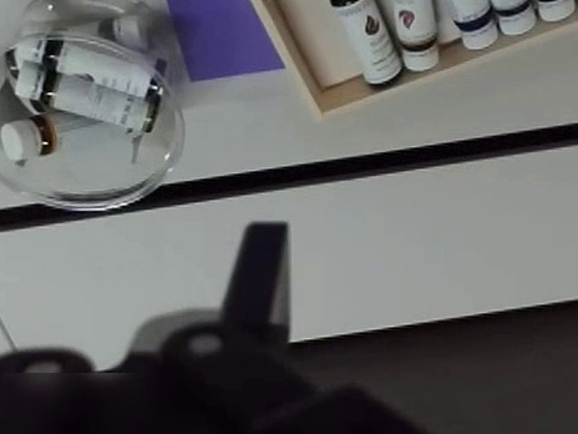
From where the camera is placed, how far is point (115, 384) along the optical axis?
119mm

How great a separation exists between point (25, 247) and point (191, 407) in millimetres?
581

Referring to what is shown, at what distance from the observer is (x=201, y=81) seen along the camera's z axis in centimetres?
57.6

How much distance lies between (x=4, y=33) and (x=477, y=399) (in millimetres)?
425

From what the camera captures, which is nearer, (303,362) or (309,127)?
(309,127)

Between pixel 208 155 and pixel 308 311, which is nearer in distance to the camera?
pixel 208 155

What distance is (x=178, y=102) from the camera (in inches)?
20.95

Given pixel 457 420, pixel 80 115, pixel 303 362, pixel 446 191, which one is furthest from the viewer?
pixel 303 362

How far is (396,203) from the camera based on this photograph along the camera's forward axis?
647mm

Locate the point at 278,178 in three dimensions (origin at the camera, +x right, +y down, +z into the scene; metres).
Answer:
(-0.007, -0.027, 0.639)

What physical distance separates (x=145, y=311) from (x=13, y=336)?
102mm

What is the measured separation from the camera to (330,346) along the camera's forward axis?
0.746 m

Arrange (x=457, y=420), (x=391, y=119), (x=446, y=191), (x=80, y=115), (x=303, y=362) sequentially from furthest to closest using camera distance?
(x=303, y=362) > (x=457, y=420) > (x=446, y=191) > (x=391, y=119) > (x=80, y=115)

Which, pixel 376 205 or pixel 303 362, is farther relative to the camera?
pixel 303 362

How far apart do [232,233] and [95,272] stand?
4.17 inches

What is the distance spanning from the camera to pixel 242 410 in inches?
4.08

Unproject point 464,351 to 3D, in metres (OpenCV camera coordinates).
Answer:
(0.139, 0.106, 0.722)

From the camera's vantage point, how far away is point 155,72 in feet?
1.705

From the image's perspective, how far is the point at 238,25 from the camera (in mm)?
549

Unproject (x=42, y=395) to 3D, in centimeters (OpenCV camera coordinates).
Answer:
(-2.7, 2.0, 10.7)

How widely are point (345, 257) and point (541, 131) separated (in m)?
0.170

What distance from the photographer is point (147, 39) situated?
53.9cm

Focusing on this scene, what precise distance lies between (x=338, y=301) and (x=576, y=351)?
19.0 cm
